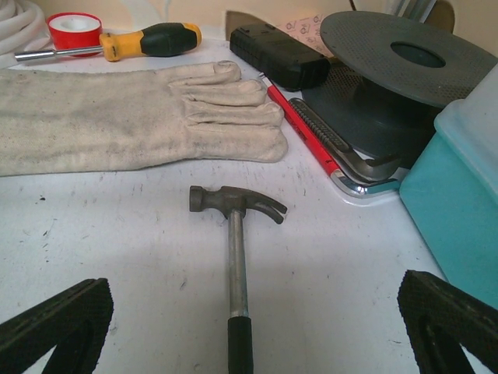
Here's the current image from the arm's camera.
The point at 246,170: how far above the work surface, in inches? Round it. It's 0 in up.
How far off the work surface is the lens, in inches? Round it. The camera is at 7 in.
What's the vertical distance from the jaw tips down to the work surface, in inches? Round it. The drop is 3 in.
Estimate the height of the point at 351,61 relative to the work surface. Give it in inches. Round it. Its height is 3 in.
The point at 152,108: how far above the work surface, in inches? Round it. It's 1 in up.
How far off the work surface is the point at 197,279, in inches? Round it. It's 0 in up.
